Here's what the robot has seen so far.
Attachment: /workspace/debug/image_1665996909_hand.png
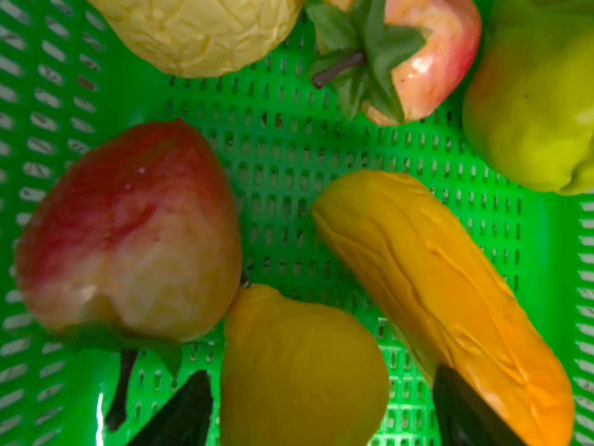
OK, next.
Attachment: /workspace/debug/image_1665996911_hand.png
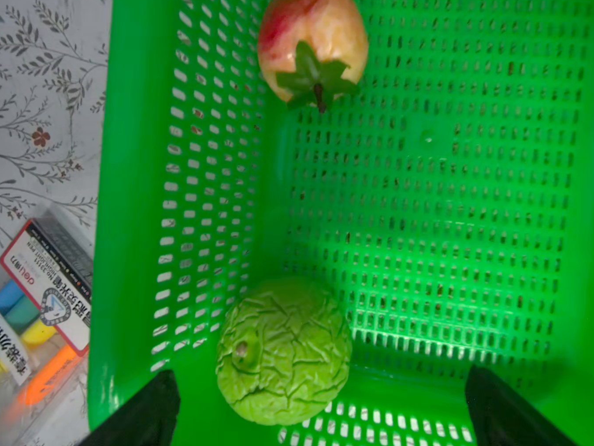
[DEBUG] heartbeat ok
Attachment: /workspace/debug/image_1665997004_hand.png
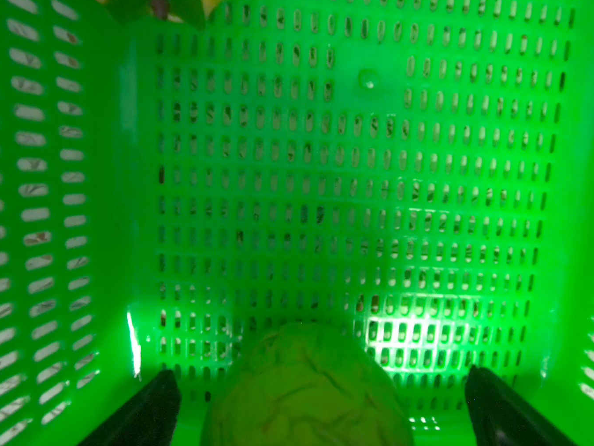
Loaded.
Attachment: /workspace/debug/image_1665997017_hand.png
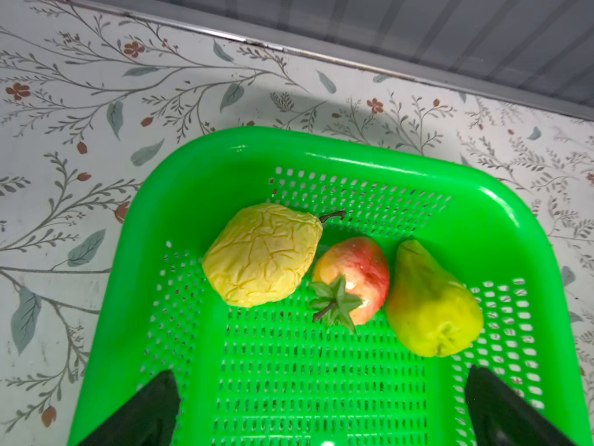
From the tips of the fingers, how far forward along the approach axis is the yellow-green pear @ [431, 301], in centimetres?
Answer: That'd be 9.9 cm.
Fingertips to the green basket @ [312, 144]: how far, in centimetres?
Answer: I estimate 12.9 cm.
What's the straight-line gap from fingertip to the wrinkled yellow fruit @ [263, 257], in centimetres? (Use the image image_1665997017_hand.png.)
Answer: About 10.3 cm from the wrinkled yellow fruit @ [263, 257].
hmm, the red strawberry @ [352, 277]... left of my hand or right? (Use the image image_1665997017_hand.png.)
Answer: Right for the red strawberry @ [352, 277].
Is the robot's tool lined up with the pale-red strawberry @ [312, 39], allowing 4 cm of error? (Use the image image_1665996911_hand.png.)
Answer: nope
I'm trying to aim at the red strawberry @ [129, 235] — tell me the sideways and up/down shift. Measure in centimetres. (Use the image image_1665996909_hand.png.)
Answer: 4.8 cm left and 5.0 cm up in the tool frame.
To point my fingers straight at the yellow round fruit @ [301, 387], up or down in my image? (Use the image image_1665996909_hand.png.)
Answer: Up, as the camera sees it.
